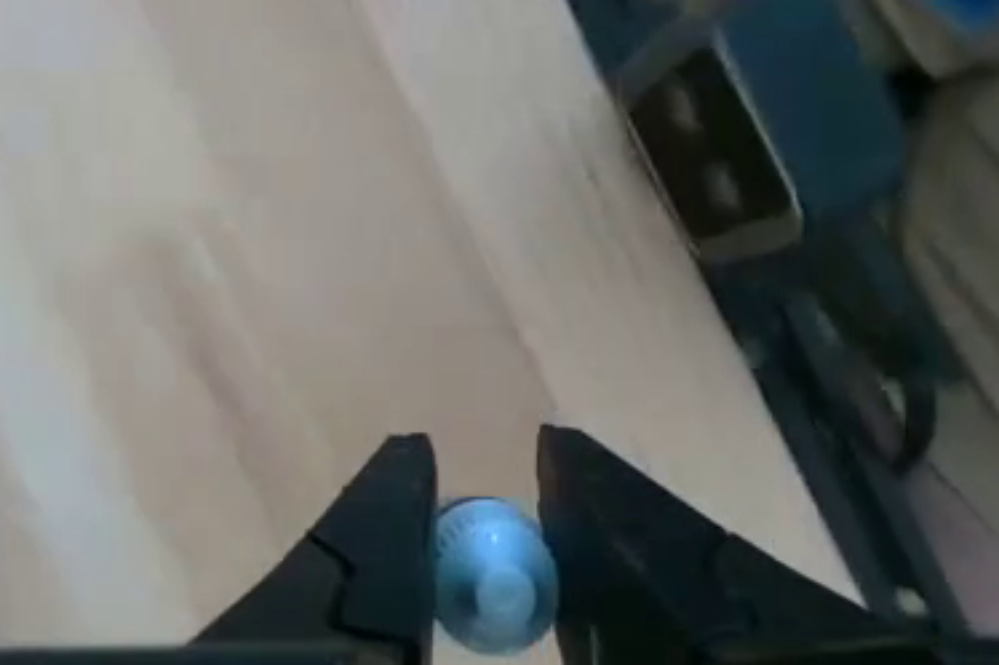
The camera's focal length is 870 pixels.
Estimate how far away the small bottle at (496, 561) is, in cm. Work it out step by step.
Real span ~ 1.6 cm
Endpoints: (496, 498), (496, 655)
Span in the image = 655 - 498 = 157 px
Distance = focal length * real span / span in the image = 870 * 1.6 / 157 = 8.9 cm
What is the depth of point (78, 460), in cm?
18.7
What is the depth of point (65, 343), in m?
0.188
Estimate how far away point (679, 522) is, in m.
0.078
